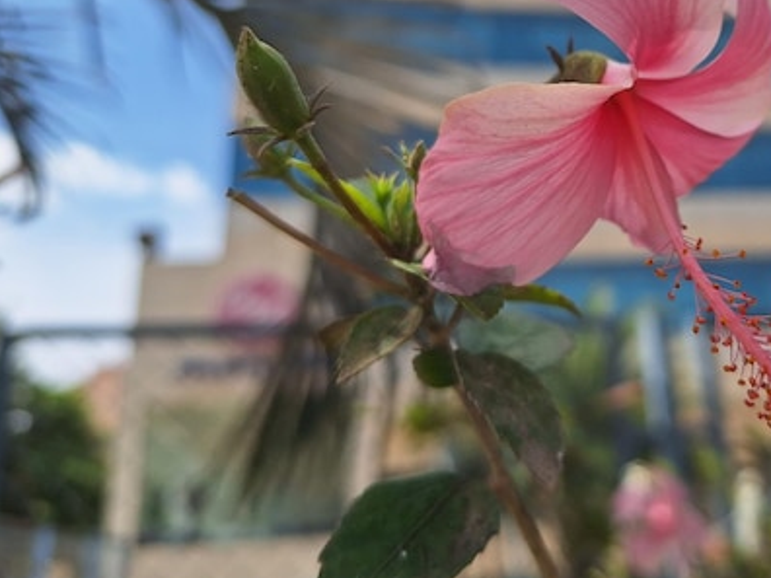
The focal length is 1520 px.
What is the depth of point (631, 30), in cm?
34.6
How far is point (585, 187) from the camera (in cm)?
35.3
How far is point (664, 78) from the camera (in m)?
0.359
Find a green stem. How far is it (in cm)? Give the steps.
Pixel: (318, 246)
Edges: (226, 191), (405, 296)
Span in the image = sqrt((405 - 226)^2 + (296 - 191)^2) = 208 px
Physical span: about 4.8 cm
Distance from the camera = focal length * physical span / span in the image = 1520 * 4.8 / 208 = 35.1 cm
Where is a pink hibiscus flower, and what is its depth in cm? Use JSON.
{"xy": [616, 106], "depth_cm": 36.5}
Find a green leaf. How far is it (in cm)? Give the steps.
Pixel: (516, 411)
Edges: (464, 351), (559, 473)
Span in the image = sqrt((559 - 464)^2 + (473 - 351)^2) = 155 px
Physical span: about 3.5 cm
Distance from the camera = focal length * physical span / span in the image = 1520 * 3.5 / 155 = 34.3 cm
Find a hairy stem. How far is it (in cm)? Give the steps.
Pixel: (343, 193)
Edges: (300, 139), (392, 255)
Span in the image = sqrt((392 - 300)^2 + (255 - 139)^2) = 148 px
Physical span: about 3.2 cm
Distance from the camera = focal length * physical span / span in the image = 1520 * 3.2 / 148 = 32.9 cm
